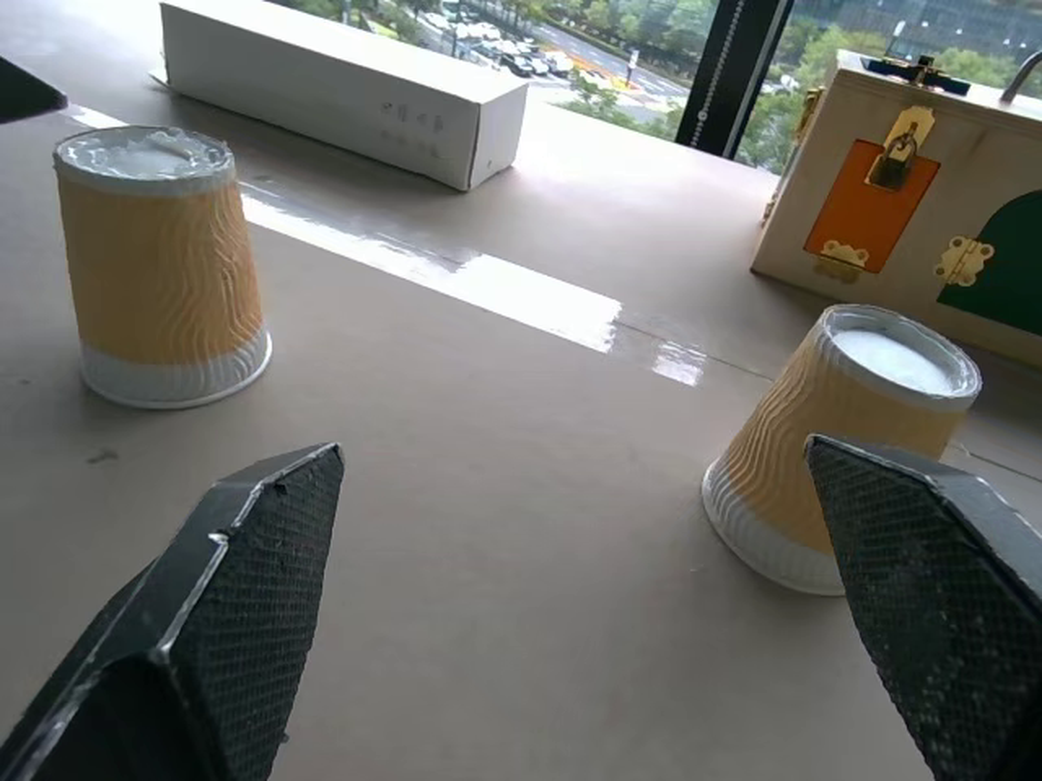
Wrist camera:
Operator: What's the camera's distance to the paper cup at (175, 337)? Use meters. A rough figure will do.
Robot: 0.23 m.
